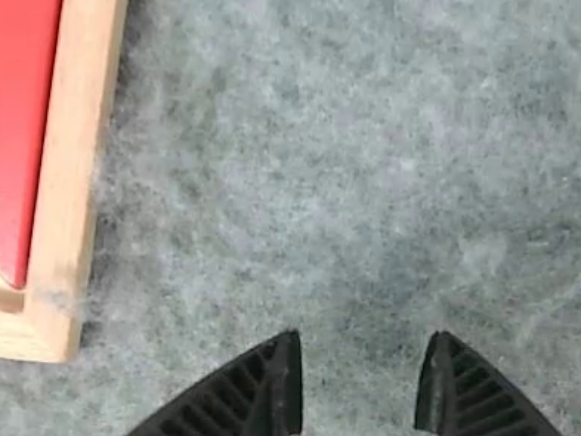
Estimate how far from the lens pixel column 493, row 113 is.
Approximately 0.147 m.
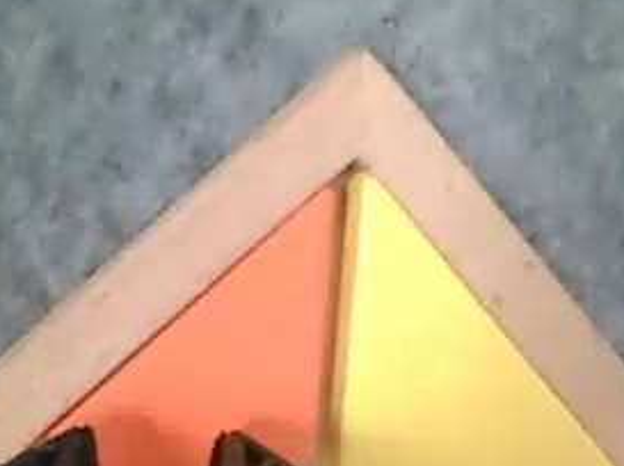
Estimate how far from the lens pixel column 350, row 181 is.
Approximately 0.134 m.
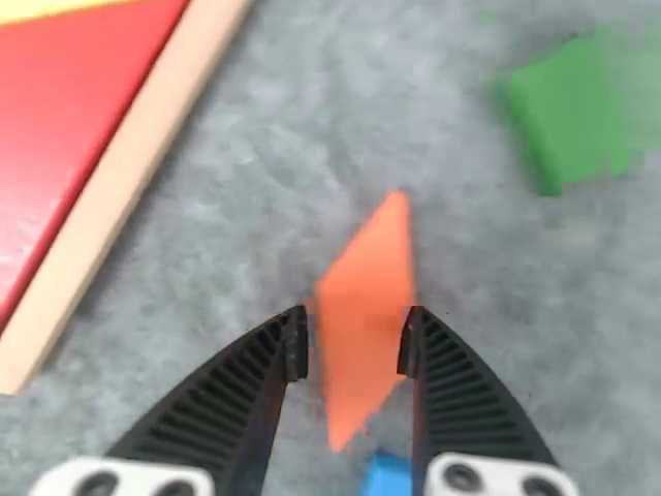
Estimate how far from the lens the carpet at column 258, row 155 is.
Approximately 0.124 m.
